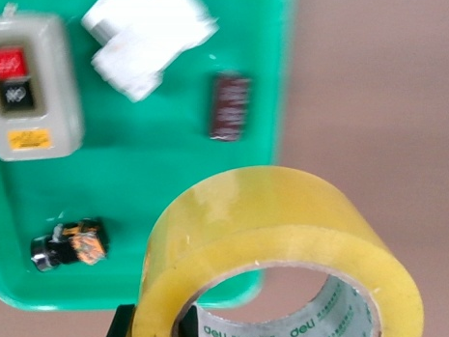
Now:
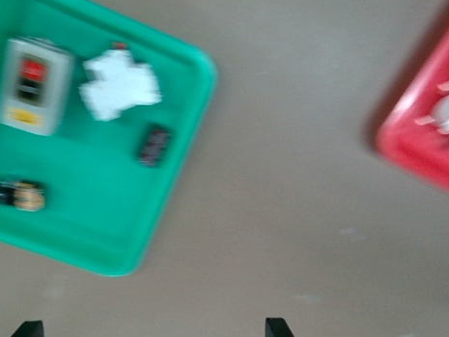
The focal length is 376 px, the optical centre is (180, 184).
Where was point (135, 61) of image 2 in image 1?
out of view
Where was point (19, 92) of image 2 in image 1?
[5, 105]
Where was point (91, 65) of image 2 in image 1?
[91, 19]
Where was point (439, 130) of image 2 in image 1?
out of view
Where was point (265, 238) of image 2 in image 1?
[438, 179]
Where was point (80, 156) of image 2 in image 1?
[131, 164]
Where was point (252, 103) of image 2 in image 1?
out of view
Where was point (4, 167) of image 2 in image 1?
[40, 216]
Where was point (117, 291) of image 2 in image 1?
[244, 317]
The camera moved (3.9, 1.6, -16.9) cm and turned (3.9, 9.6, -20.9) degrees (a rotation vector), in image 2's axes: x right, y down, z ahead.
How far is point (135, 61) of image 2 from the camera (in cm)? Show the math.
Same point in image 1: out of view, so can't triangulate
Depth by eye ≈ 44.4 cm
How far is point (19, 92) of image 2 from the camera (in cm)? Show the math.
Same point in image 1: (5, 105)
Lens distortion: small
Corrected for the turn = (5, 105) rotated by (-3.9, -9.6, 20.9) degrees = (-33, 52)
Shift in x = -33 - 19 = -52 px
Pixels from centre = -33 - 180 = -213 px
Depth = (focal length · move right - pixels from centre · move ahead) / shift = (376 · 3.9 - (-213) · (-16.9)) / (-52) = (1466.4 - 3599.7) / (-52) = -2133.3 / (-52) = 41.0 cm
